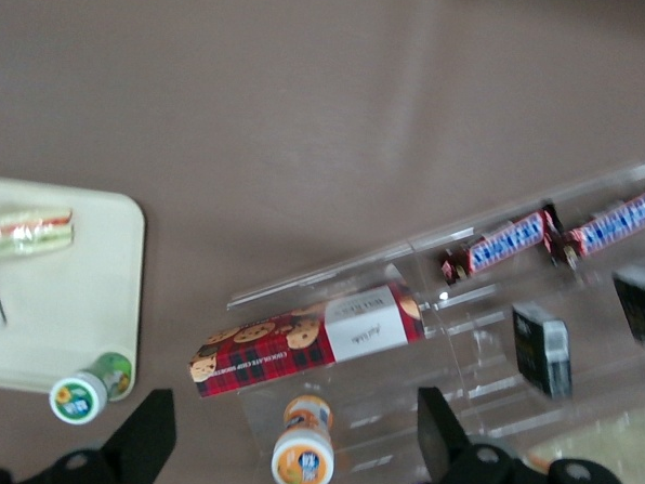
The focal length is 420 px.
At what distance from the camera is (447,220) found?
49.9 cm

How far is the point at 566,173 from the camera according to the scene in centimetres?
48.6

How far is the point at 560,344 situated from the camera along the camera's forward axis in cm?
37.5

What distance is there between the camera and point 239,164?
19.94 inches

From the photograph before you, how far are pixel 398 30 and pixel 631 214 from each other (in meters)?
0.335

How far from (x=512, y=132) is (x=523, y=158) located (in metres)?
0.033

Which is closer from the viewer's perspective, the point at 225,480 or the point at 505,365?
the point at 505,365

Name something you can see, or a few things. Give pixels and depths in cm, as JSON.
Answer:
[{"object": "sandwich", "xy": [24, 233], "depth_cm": 51.4}, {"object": "tray", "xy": [74, 314], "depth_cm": 53.1}, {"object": "orange-lidded cup", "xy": [302, 457], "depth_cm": 36.4}]

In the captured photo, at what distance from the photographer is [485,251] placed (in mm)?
461

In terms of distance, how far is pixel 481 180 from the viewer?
0.493 meters

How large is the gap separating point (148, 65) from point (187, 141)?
101 mm

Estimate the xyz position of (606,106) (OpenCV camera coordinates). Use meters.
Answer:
(0.329, -0.157, 0.477)

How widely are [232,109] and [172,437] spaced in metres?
0.431

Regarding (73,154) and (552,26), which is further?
(73,154)

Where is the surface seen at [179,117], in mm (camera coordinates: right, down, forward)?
(-173, -150, 505)

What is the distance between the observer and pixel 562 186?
1.602ft

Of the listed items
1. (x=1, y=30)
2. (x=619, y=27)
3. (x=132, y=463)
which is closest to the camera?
(x=132, y=463)

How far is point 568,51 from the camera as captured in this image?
0.474 m
